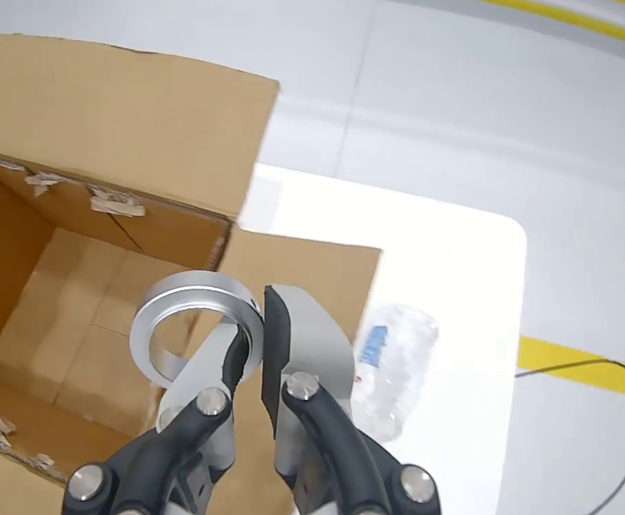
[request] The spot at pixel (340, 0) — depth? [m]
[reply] The camera is 1.639 m from the spot at pixel (340, 0).
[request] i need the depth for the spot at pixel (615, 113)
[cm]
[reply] 142.4 cm, roughly.
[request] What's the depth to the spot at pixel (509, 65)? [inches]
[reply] Its depth is about 58.9 in.
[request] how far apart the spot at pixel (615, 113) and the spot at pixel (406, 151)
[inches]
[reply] Around 35.5 in, point to point.
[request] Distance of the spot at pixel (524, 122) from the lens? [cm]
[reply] Approximately 136.8 cm.
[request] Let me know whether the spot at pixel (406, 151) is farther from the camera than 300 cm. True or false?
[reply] False
